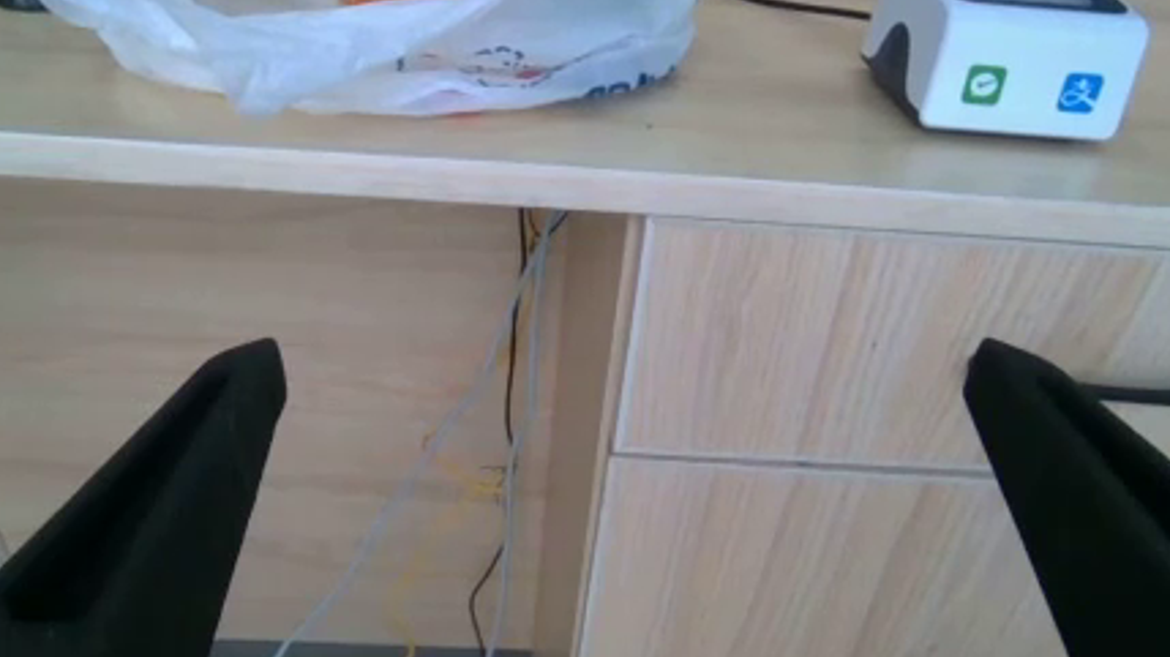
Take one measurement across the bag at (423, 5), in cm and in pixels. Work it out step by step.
Physical span ≈ 28.7 cm
Edges: (47, 5), (691, 5)
Span in the image = 691 - 47 = 644 px
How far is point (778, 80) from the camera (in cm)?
47.3
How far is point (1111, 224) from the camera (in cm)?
37.6
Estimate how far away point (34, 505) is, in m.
1.137
